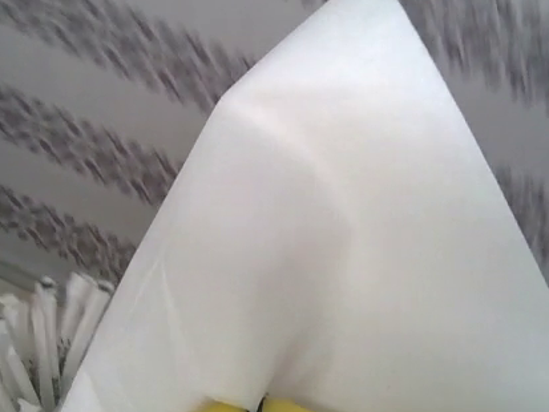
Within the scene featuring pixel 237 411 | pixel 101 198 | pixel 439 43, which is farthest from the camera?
pixel 101 198

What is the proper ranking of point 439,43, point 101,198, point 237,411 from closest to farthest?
point 237,411 → point 439,43 → point 101,198

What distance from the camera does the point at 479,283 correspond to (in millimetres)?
97

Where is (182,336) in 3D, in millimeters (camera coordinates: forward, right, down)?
(92, -16, 23)

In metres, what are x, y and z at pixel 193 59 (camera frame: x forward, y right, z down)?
(0.528, -0.082, -0.147)

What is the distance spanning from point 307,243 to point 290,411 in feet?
0.098

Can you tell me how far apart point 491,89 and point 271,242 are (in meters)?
0.451

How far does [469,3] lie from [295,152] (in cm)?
42.9

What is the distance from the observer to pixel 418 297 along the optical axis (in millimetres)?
99

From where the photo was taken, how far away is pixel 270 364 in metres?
0.092

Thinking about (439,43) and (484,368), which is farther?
(439,43)

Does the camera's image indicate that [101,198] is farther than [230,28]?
Yes

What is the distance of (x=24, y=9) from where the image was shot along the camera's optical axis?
0.540m

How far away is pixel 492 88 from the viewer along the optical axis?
0.485 metres

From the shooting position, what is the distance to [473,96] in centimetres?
49.1

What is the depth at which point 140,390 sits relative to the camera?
0.307 ft

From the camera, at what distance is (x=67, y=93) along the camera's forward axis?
57.0cm

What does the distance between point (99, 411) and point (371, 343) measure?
0.177ft

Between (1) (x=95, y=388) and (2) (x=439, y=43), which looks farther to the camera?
(2) (x=439, y=43)

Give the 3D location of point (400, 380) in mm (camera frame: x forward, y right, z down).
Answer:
(99, 24, 33)

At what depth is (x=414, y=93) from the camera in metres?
0.096

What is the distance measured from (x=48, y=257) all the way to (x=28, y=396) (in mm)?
348
